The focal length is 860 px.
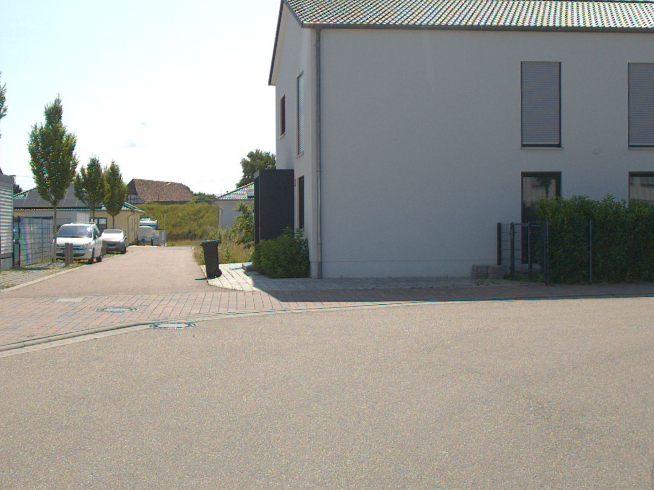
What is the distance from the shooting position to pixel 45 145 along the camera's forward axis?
33.8 m

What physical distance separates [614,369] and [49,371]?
613cm

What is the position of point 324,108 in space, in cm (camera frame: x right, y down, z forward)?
(-8, -322, 2140)

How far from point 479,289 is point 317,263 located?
464cm

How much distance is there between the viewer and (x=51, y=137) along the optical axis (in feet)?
111

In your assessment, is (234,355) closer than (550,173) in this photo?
Yes

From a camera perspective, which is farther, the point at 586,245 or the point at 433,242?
the point at 433,242

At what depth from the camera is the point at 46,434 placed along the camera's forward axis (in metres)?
6.31

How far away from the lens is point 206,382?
846 cm

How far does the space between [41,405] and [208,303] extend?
8493 mm

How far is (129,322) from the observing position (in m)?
13.1

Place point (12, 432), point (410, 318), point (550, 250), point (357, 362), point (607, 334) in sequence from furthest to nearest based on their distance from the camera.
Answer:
point (550, 250)
point (410, 318)
point (607, 334)
point (357, 362)
point (12, 432)

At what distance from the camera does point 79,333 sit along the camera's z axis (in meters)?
11.8

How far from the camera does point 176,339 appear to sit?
38.3ft

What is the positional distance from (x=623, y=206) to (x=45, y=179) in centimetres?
2224

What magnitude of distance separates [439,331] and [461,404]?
472cm

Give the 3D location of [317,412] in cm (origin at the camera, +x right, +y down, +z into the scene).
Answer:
(-8, 133, 719)

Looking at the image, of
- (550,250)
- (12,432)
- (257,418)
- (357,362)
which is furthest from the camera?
(550,250)

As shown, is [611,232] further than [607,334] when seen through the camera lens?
Yes

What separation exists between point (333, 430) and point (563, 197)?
16.9 m

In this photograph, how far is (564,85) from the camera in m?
22.2

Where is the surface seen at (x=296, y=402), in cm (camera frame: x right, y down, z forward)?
(-27, 132, 756)

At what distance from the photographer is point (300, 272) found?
71.9 ft
